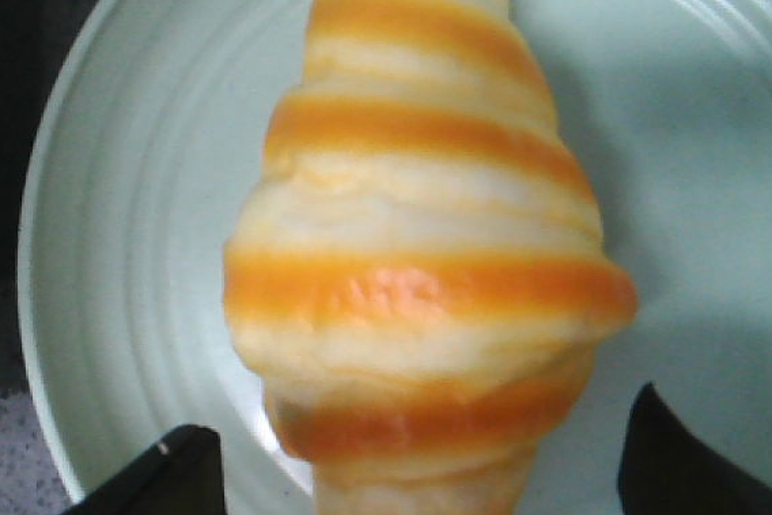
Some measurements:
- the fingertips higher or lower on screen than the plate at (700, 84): lower
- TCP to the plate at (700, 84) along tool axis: 64 millimeters
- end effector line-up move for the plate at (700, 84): 64 millimeters right, 60 millimeters up
